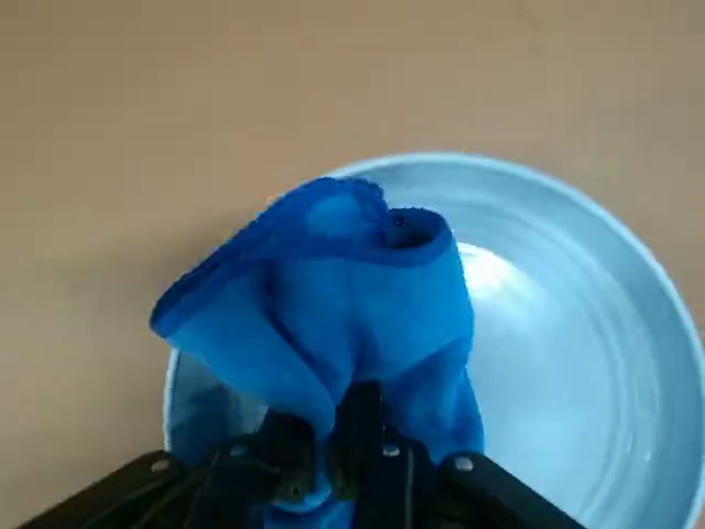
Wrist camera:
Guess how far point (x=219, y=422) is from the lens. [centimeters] 17.1 centimeters
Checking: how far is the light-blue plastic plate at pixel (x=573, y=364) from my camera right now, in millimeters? 170 millimeters
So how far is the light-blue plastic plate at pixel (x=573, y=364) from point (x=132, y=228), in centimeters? 19.0 centimeters
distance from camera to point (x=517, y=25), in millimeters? 169 millimeters
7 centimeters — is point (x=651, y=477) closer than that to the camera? no
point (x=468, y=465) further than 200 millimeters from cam no
